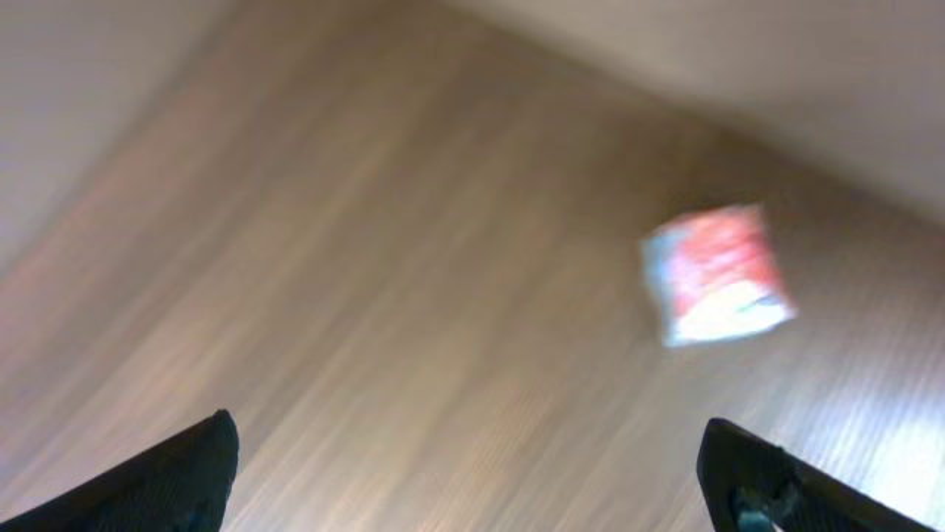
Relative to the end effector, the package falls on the right.
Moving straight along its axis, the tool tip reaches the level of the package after eighteen centimetres.
